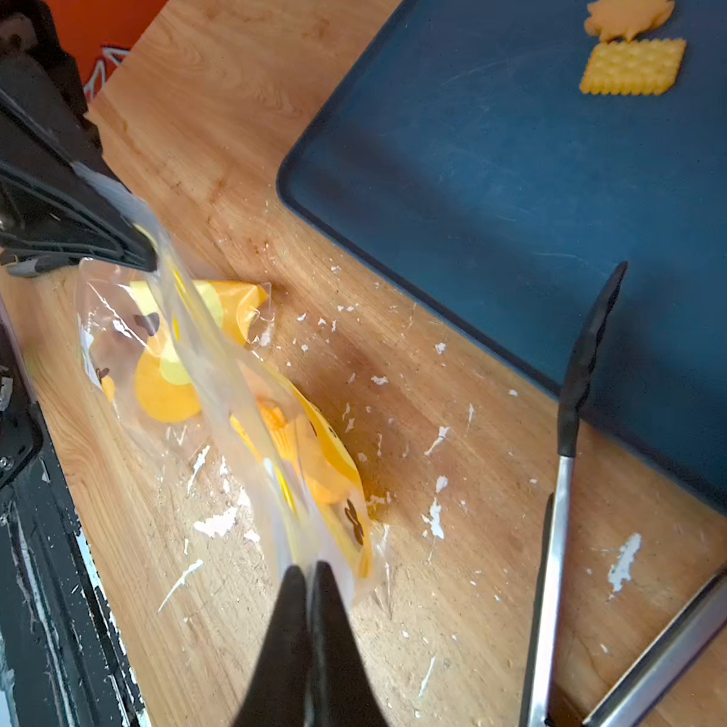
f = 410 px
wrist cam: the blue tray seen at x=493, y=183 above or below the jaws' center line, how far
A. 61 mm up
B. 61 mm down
A. 61 mm up

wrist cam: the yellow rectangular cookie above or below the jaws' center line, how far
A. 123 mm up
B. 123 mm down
A. 123 mm up

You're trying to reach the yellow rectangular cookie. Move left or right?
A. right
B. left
A. right

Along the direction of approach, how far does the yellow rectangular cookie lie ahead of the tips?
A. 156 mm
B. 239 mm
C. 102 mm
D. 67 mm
B. 239 mm

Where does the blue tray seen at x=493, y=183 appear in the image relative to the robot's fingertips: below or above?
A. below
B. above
B. above

